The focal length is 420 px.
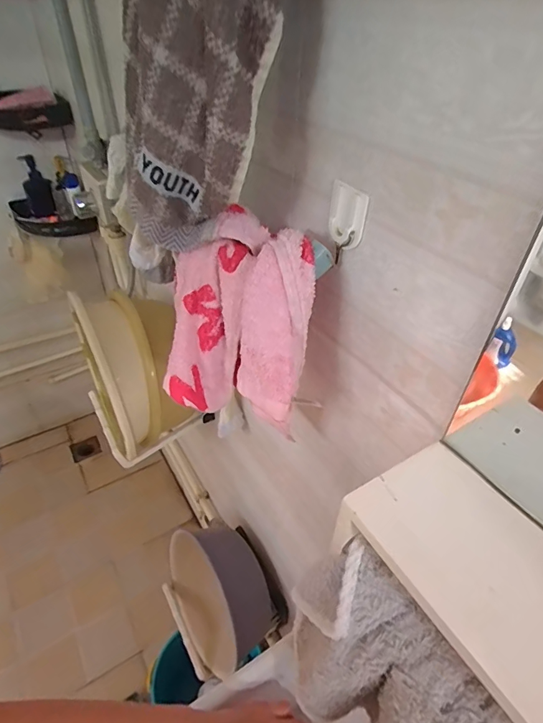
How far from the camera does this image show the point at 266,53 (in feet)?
0.898

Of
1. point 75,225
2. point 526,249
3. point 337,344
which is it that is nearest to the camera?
point 526,249

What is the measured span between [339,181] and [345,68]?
71 millimetres

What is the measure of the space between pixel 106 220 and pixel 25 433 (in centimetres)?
121.3

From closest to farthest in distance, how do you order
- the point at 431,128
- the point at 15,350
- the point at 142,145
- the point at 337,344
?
1. the point at 431,128
2. the point at 142,145
3. the point at 337,344
4. the point at 15,350

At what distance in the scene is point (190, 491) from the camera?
46.32 inches

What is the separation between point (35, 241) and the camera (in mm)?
1284

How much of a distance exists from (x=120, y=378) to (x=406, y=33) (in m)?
0.597

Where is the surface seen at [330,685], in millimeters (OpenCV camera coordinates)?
(49, 268, 349)

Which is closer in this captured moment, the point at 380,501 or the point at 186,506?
the point at 380,501

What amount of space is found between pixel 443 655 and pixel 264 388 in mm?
218

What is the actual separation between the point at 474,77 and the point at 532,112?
0.126 ft

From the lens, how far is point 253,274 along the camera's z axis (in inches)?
12.87

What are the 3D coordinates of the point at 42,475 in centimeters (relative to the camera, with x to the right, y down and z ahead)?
(-87.8, 43.6, 162.3)

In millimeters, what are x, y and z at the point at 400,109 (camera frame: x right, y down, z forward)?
(80, -156, 262)

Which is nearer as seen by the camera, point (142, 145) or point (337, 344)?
point (142, 145)

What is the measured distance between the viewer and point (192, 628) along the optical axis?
0.944 m

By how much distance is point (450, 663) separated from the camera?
0.257 meters

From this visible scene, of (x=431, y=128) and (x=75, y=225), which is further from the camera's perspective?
(x=75, y=225)

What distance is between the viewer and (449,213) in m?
0.254

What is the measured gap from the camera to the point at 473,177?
0.764 ft

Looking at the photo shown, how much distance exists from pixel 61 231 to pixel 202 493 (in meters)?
0.881

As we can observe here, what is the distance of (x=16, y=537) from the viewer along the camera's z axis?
4.910 feet
